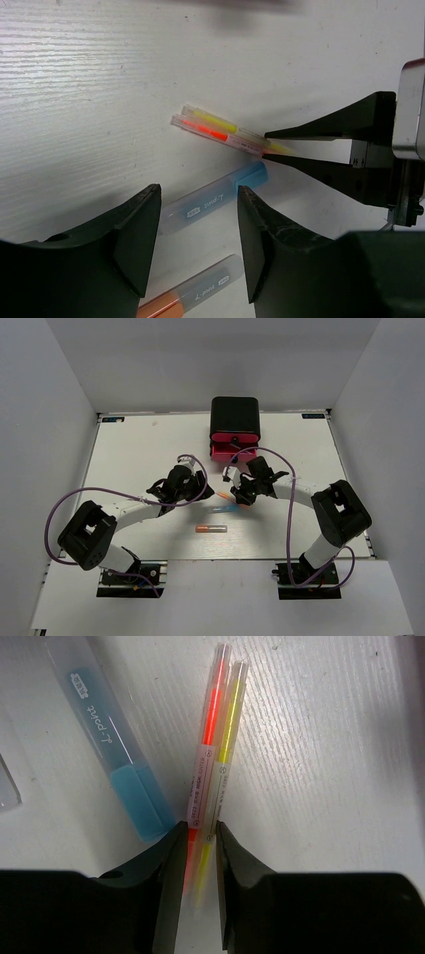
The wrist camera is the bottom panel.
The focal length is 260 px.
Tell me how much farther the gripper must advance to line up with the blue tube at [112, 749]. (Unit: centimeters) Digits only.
2.5

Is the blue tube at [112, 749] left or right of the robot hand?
left

